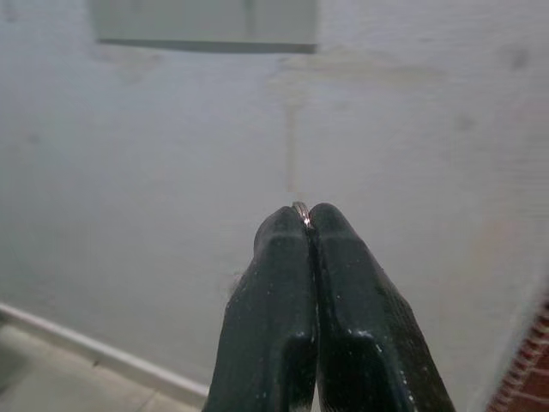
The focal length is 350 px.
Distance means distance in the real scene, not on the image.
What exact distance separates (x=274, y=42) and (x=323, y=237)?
353 mm

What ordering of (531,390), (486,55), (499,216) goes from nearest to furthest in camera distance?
(486,55), (499,216), (531,390)

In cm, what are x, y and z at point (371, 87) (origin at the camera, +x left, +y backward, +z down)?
(-10.1, -36.5, -12.1)

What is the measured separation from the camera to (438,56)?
1.071ft

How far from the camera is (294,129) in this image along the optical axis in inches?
16.68

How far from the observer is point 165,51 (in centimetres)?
43.8

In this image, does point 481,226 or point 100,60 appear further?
point 100,60

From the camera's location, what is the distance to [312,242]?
80 mm

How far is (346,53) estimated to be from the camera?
356 millimetres

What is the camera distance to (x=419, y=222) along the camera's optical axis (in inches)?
16.55

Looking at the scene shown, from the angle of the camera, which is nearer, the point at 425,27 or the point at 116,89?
the point at 425,27

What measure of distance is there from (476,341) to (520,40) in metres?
0.38

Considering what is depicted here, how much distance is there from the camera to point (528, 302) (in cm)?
41.6

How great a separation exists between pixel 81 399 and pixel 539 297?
1041mm

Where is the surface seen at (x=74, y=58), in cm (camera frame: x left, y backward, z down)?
(29.7, -50.4, -21.0)

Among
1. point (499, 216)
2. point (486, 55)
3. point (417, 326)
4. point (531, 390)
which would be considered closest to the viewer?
point (417, 326)

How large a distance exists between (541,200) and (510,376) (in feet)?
0.88

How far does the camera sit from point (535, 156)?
1.104 feet

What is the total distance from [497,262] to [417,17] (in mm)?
289

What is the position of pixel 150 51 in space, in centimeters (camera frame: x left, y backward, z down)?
(16.3, -44.6, -19.6)

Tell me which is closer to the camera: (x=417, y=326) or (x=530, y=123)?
(x=417, y=326)

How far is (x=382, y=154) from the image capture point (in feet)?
1.30

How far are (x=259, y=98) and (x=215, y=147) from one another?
10.4 cm
